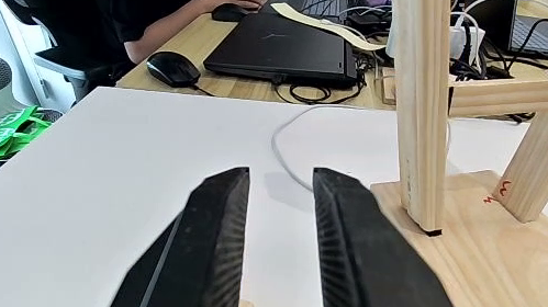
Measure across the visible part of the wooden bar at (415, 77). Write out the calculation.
Actual size ≈ 3.2 cm
Edges: (395, 77), (447, 77)
Size in the image = 447 - 395 = 52 px
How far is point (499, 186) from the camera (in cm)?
31.2
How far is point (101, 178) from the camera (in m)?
0.358
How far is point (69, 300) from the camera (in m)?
0.250
